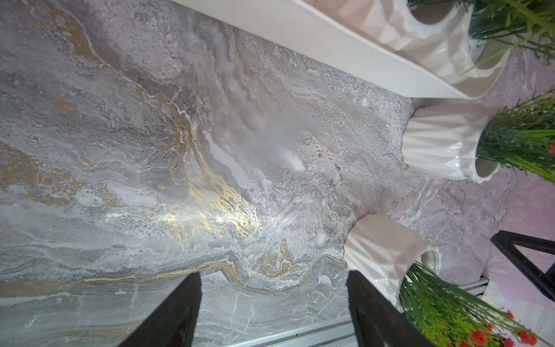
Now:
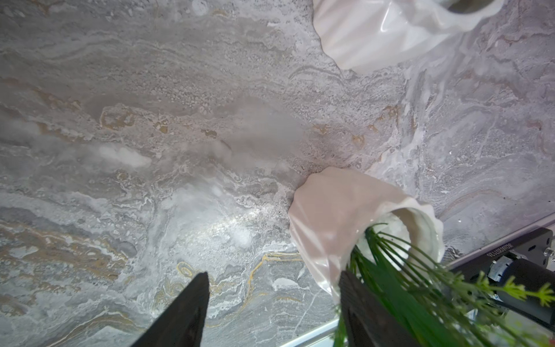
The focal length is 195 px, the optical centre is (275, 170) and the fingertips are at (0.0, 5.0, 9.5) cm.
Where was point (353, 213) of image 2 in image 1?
[412, 245]
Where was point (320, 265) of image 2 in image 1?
[384, 269]
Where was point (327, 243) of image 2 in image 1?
[395, 257]
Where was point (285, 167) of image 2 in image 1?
[359, 204]
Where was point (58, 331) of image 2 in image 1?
[191, 262]
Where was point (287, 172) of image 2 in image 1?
[358, 207]
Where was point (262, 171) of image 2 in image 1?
[348, 201]
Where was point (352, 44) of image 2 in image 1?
[426, 159]
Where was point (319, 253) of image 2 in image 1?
[387, 261]
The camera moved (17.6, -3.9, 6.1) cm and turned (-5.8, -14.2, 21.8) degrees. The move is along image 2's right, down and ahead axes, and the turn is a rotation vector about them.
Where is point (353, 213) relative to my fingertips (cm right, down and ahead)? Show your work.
In image 1: (412, 245)
Lens distortion: small
Without the rotation = (412, 245) rotated by (5.8, 14.2, -21.8) degrees = (517, 161)
Shift in x = 517 - 353 = 164 px
Pixels from centre = 517 - 275 = 242 px
Depth = (focal length × move right - pixels from centre × move ahead) / shift = (195 × 17.6 - 242 × 6.1) / 164 = (3432 - 1476.2) / 164 = 1955.8 / 164 = 11.9 cm
Right of the camera ≈ 4.8 cm
Down from the camera ≈ 2.4 cm
Offset = (right, down, depth) - fingertips = (4.8, 2.4, 11.9) - (0.0, 5.0, 9.5) = (4.8, -2.6, 2.4) cm
Between the fingers? no
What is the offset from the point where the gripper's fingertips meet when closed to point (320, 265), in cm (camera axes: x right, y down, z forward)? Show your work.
In image 1: (384, 269)
Lens distortion: small
Without the rotation = (384, 269) rotated by (5.8, 14.2, -21.8) degrees = (486, 199)
Shift in x = 486 - 320 = 166 px
Pixels from centre = 486 - 275 = 211 px
Depth = (focal length × move right - pixels from centre × move ahead) / shift = (195 × 17.6 - 211 × 6.1) / 166 = (3432 - 1287.1) / 166 = 2144.9 / 166 = 12.9 cm
Right of the camera ≈ 3.0 cm
Down from the camera ≈ 5.9 cm
Offset = (right, down, depth) - fingertips = (3.0, 5.9, 12.9) - (0.0, 5.0, 9.5) = (3.0, 0.9, 3.4) cm
Between the fingers? no
